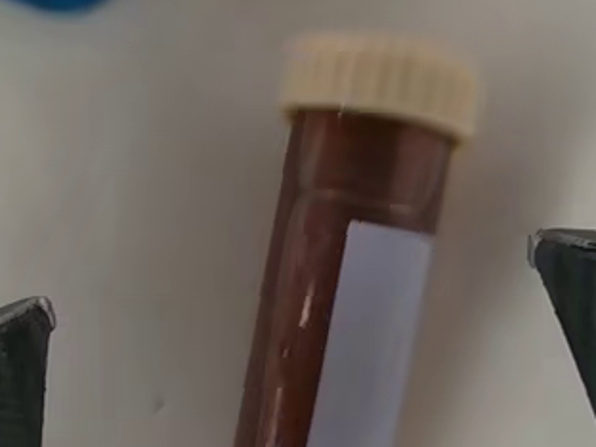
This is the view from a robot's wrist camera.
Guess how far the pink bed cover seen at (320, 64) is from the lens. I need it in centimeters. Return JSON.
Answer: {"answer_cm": null}
Can you see the cream cap? Return JSON.
Answer: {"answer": true}
